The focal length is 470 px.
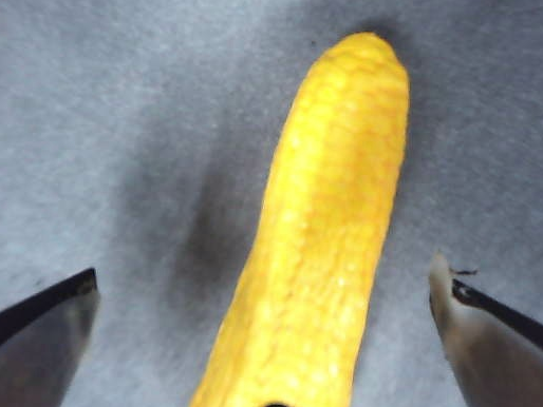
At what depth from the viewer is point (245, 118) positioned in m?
0.150

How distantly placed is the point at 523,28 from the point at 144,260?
14.1 centimetres

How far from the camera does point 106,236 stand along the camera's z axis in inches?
5.99

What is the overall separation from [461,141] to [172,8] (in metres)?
0.100

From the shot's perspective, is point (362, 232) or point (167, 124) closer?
point (362, 232)

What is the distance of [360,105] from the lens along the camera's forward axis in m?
0.118

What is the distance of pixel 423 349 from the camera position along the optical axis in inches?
6.32

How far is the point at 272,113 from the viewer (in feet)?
0.491

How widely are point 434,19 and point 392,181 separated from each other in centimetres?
6.1

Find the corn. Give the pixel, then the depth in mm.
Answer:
[335, 201], 117 mm

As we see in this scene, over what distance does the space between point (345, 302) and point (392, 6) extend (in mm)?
93

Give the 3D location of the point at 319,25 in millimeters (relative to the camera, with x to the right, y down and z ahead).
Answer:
(15, -56, 147)

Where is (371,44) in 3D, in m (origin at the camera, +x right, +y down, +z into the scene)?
(0.026, -0.042, 0.125)

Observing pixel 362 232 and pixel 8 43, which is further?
pixel 8 43

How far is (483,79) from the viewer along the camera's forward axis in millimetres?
151

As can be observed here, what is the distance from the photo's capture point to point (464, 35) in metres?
0.149

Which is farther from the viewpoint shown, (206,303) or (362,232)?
(206,303)

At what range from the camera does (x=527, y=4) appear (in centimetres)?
14.9
